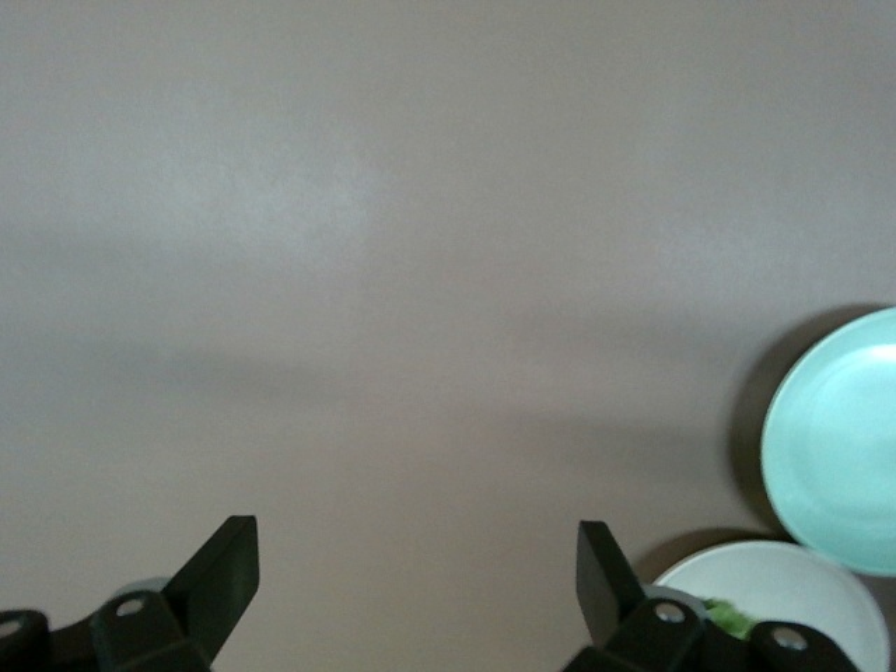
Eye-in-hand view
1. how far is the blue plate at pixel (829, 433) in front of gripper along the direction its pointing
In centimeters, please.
In the pointing direction, the distance still to close between the jaws and the blue plate at pixel (829, 433) is 23.6 cm.
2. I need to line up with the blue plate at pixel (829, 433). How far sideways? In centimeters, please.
Lining my fingers up with the blue plate at pixel (829, 433) takes a sideways move of 29.1 cm to the right.
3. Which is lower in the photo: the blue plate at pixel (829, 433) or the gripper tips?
In the photo, the gripper tips appear lower than the blue plate at pixel (829, 433).
